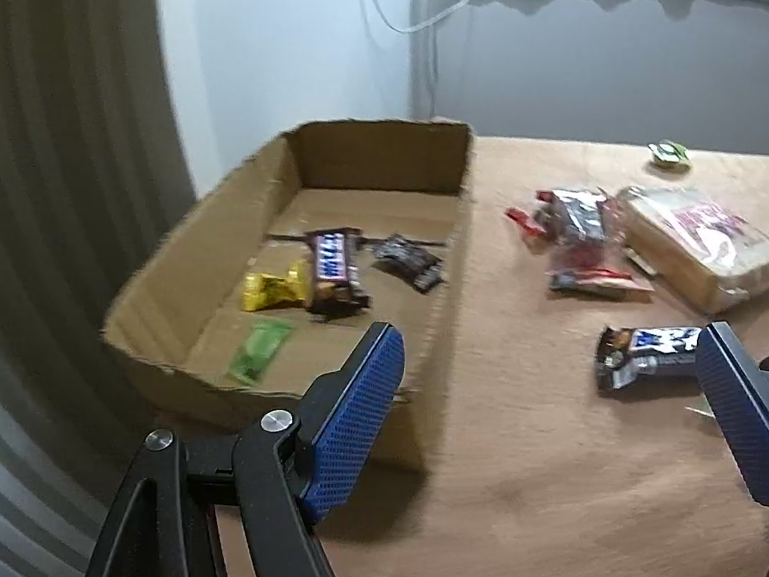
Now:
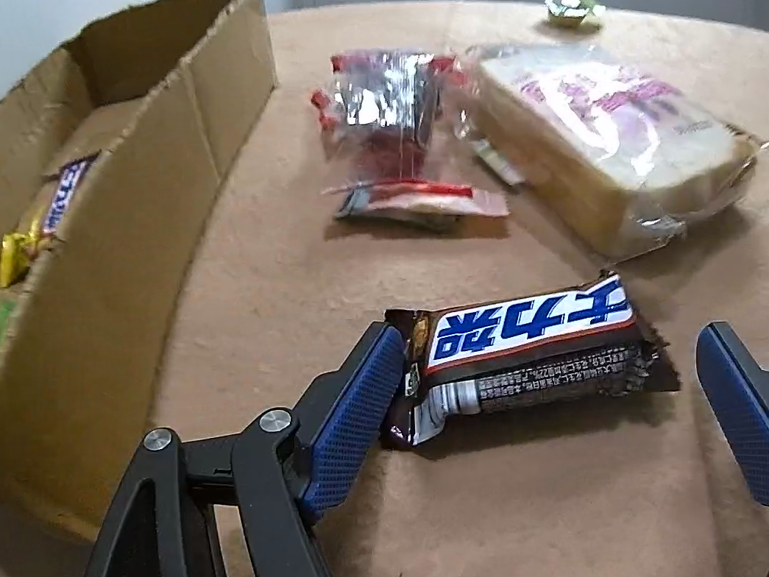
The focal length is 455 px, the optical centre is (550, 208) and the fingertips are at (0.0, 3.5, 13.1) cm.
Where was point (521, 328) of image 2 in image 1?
[676, 339]
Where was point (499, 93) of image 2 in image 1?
[642, 221]
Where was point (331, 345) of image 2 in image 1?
[564, 352]
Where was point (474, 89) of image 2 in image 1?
[625, 217]
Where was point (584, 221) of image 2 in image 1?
[694, 293]
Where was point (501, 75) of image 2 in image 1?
[642, 209]
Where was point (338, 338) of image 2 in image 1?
[570, 348]
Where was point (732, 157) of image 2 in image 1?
out of view
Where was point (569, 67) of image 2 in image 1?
[681, 205]
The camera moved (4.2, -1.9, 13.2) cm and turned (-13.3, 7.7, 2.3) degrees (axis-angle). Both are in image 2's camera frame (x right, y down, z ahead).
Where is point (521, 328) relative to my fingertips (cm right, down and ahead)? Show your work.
In image 1: (676, 339)
Lens distortion: too large to triangulate
Depth ≈ 11.1 cm
Right of the camera = (x − centre x) × depth / focal length = (521 − 550) × 11.1 / 455 = -0.7 cm
Down from the camera = (y − centre y) × depth / focal length = (328 − 208) × 11.1 / 455 = 2.9 cm
From the fingertips = (right, down, depth) − fingertips = (-0.7, 2.9, 11.1) − (0.0, 3.5, 13.1) = (-0.7, -0.6, -2.0) cm
Between the fingers? yes
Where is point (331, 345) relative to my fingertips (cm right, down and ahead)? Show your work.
In image 1: (564, 352)
Lens distortion: too large to triangulate
Depth ≈ 12.0 cm
Right of the camera ≈ -6.5 cm
Down from the camera ≈ 4.1 cm
From the fingertips = (right, down, depth) − fingertips = (-6.5, 4.1, 12.0) − (0.0, 3.5, 13.1) = (-6.5, 0.6, -1.1) cm
Between the fingers? no
